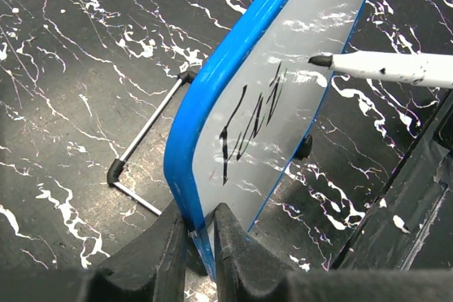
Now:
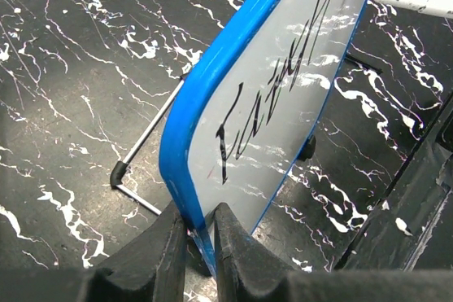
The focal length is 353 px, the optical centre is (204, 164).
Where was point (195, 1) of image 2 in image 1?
[193, 0]
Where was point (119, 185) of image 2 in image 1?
[116, 182]
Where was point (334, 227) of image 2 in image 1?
[332, 225]
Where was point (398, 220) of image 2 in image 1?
[395, 217]
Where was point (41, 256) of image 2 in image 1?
[39, 254]
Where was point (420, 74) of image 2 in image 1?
hidden
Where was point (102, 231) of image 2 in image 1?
[100, 229]
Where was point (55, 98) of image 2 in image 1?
[53, 97]
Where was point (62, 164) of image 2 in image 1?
[60, 162]
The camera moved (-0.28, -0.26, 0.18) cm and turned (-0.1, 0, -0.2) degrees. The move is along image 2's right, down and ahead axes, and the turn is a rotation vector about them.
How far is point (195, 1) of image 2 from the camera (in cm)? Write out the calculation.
Same point in image 1: (193, 0)
Lens distortion: small
With the camera's turn undone = (193, 0) rotated by (0.1, 0, 0.2) degrees = (194, -1)
Parallax in y = -1 - 1 = -2 px, too small to triangulate
Depth by eye ≈ 42.9 cm
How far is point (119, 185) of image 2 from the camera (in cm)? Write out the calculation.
Same point in image 1: (116, 182)
Lens distortion: small
With the camera's turn undone = (116, 182) rotated by (0.1, 0, 0.2) degrees = (116, 181)
Parallax in y = 181 - 185 = -4 px, too small to triangulate
Depth by eye ≈ 35.6 cm
